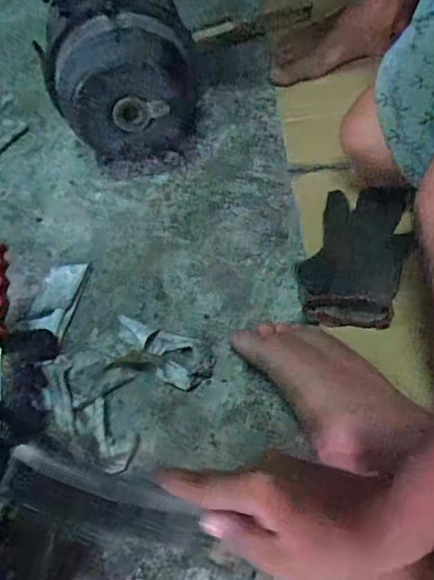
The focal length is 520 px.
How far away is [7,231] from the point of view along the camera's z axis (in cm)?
64.6

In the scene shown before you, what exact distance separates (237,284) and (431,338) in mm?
210

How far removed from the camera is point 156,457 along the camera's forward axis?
490mm

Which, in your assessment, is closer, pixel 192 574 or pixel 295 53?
pixel 192 574

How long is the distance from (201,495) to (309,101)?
0.56m

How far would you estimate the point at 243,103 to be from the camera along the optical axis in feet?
2.40

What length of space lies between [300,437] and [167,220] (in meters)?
0.30

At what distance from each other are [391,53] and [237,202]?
228mm

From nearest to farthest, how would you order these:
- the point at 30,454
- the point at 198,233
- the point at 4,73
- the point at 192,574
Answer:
the point at 30,454
the point at 192,574
the point at 198,233
the point at 4,73

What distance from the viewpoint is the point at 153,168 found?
2.245 ft

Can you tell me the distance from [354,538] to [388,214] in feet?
1.28

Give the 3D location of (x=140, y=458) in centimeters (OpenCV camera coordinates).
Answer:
(-7.3, 16.0, 49.0)

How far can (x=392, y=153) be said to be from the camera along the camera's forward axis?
20.81 inches

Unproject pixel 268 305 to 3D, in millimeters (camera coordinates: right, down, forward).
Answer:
(56, 17, 568)

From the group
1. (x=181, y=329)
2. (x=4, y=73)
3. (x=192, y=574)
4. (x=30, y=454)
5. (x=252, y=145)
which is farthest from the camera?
(x=4, y=73)

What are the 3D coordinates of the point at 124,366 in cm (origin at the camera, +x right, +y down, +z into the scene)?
(-9.4, 7.8, 52.5)

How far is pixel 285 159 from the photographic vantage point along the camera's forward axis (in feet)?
2.18

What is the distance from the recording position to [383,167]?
549 millimetres

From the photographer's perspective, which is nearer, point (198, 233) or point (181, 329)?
point (181, 329)

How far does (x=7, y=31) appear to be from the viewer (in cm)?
86.4

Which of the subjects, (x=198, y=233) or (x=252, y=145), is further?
(x=252, y=145)

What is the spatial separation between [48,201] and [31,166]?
0.218ft

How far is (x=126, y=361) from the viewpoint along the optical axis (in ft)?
1.71
